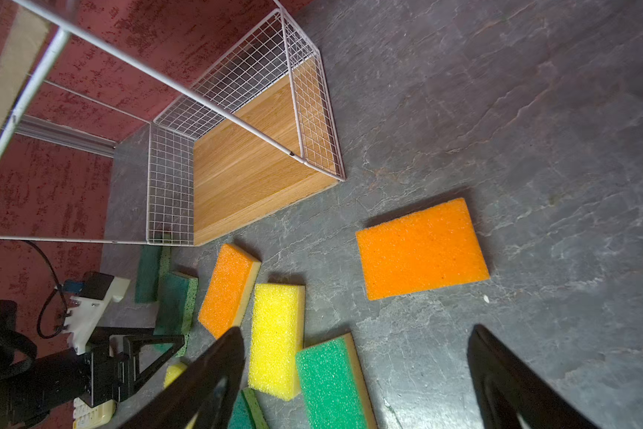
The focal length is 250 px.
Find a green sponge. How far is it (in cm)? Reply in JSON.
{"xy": [338, 403], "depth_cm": 25.4}
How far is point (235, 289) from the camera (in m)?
0.349
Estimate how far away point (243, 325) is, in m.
0.357
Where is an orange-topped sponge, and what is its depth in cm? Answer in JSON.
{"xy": [421, 253], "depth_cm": 23.9}
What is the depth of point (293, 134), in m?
0.353
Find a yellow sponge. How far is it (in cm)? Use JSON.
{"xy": [278, 312], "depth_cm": 30.4}
